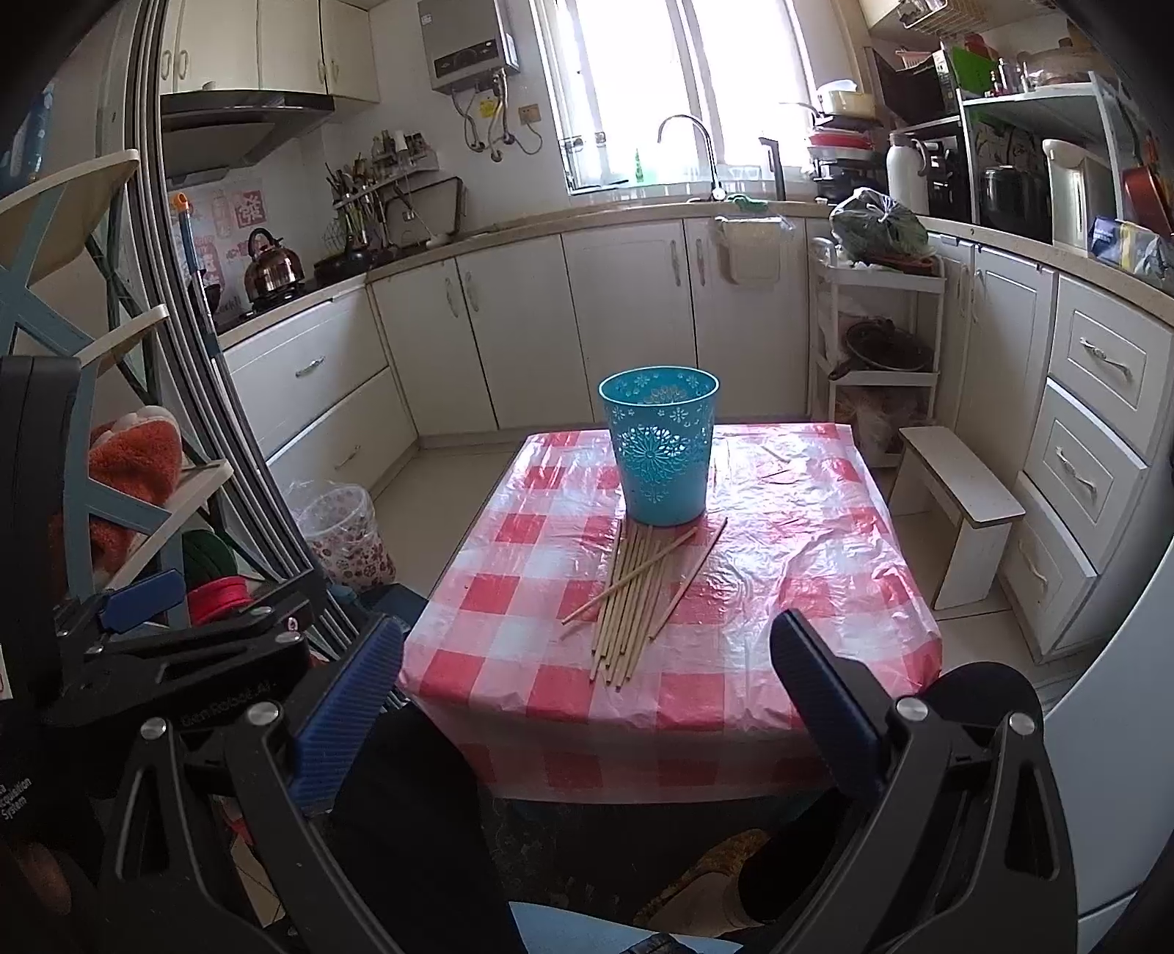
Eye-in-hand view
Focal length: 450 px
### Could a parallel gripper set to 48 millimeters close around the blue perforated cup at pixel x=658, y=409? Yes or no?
no

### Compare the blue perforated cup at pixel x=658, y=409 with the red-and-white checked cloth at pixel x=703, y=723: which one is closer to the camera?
the red-and-white checked cloth

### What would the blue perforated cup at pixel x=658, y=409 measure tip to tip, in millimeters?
197 millimeters

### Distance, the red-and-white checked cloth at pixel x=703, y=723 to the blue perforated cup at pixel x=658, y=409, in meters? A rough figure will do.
0.29 meters

